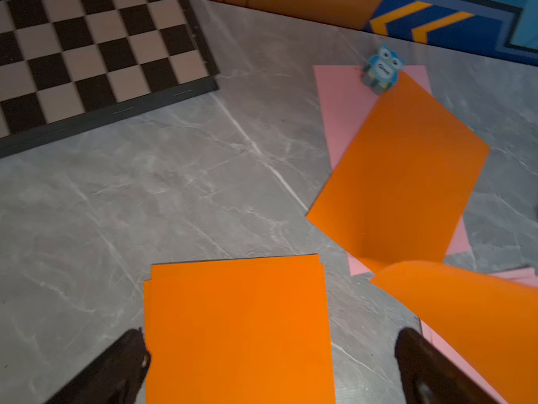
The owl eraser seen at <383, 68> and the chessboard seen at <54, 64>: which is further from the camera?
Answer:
The owl eraser
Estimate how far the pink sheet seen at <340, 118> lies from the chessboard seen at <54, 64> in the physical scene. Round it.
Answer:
36 cm
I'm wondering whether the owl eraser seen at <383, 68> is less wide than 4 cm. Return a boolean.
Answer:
False
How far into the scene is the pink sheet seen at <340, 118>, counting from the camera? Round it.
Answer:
40 cm
